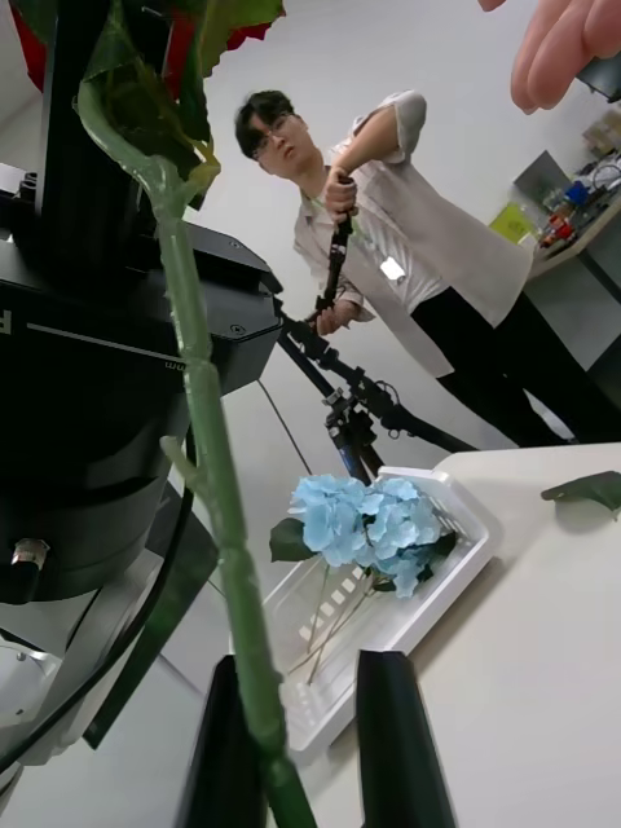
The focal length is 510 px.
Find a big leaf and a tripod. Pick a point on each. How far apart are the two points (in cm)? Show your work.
Big leaf: at (287, 538), depth: about 70.2 cm
Tripod: at (349, 423), depth: about 121.5 cm
Offset in the image plane: about 20.0 cm
Depth offset = 121.5 - 70.2 = 51.3 cm
Straight-line distance = sqrt(offset in the image plane^2 + depth offset^2) = sqrt(20.0^2 + 51.3^2) = 55.1 cm
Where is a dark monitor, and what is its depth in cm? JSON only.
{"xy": [602, 79], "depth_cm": 224.7}
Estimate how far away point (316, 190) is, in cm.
146.1
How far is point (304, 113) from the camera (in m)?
2.336
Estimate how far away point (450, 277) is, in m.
1.406
